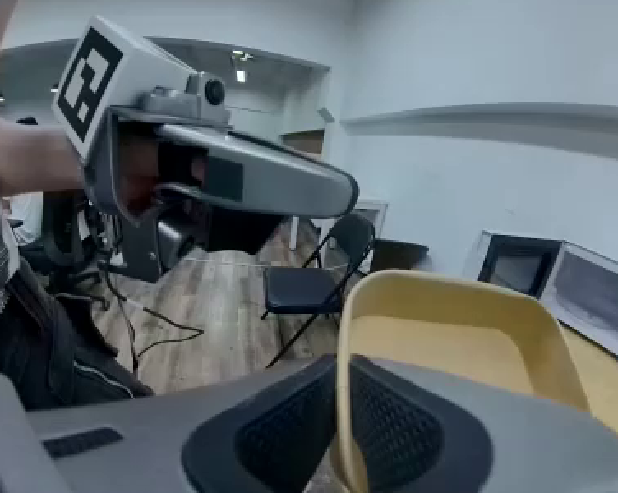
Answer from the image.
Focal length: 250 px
The camera is separated from the surface at (x=280, y=354) by one hundred twenty centimetres.
The z-distance from the camera to the surface at (x=553, y=73) is fifty-seven centimetres.
The distance from the camera to the surface at (x=387, y=91) is one hundred seventy-six centimetres.
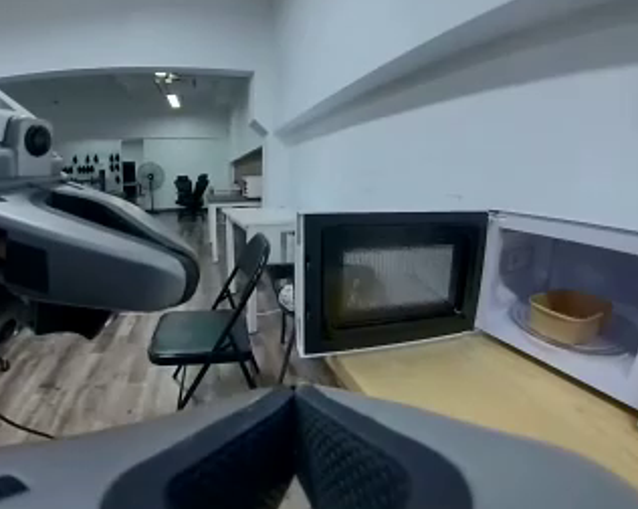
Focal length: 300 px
The camera is separated from the surface at (x=219, y=132) by four hundred sixty centimetres.
The z-distance from the camera to the surface at (x=507, y=390) is forty-two centimetres.
The distance from the camera to the surface at (x=382, y=184) is one hundred forty-four centimetres.
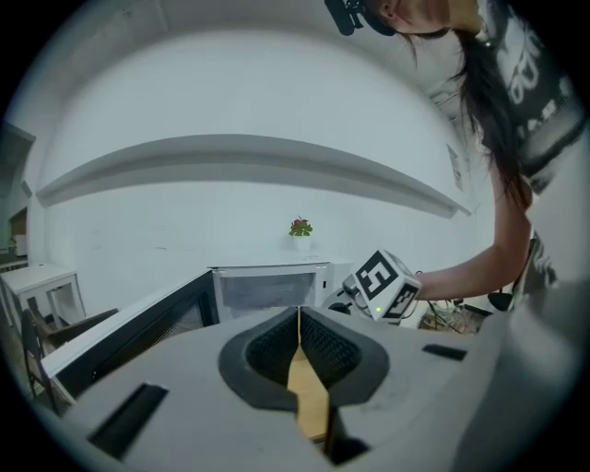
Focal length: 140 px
The camera is separated from the surface at (x=350, y=331) by six centimetres.
The z-distance from the camera to the surface at (x=341, y=117) is sixty centimetres.
The distance from the camera to the microwave @ (x=272, y=286) is sixty-six centimetres.
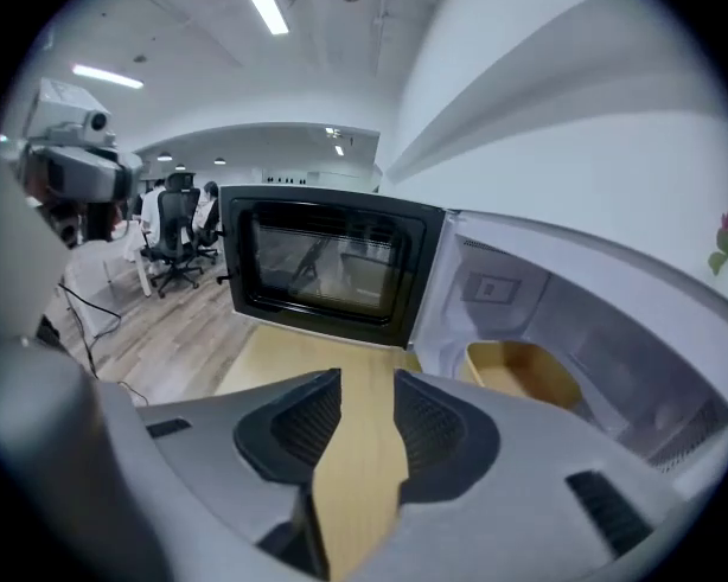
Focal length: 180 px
The camera is separated from the surface at (x=236, y=148) by two hundred ninety-two centimetres.
The z-distance from the camera to the container @ (x=524, y=372) is twenty-one centimetres.
The distance from the camera to the surface at (x=344, y=305) is thirty centimetres.
